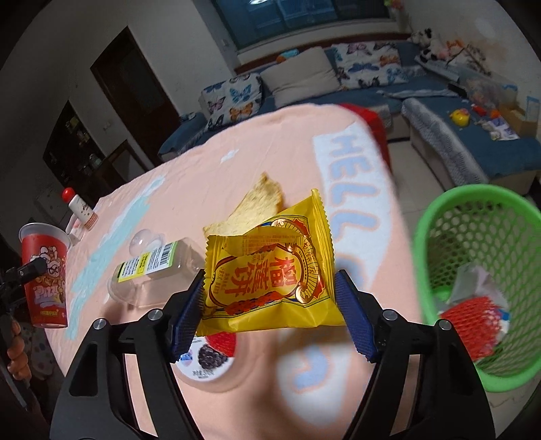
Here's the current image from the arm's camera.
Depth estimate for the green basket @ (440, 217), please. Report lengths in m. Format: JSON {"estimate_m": 0.198}
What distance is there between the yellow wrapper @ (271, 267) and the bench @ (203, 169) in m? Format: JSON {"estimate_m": 0.359}
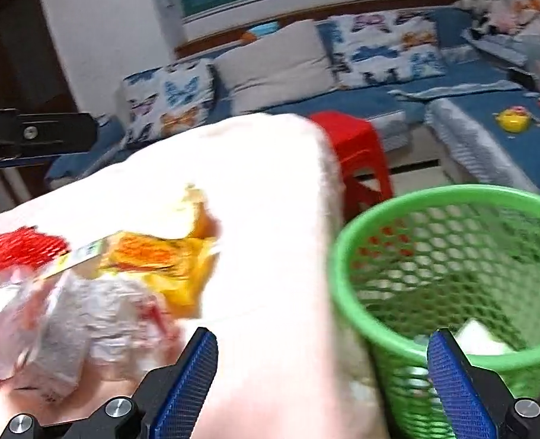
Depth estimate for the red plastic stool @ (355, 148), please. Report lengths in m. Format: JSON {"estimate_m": 0.975}
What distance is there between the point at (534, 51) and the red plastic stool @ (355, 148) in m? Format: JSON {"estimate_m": 1.083}
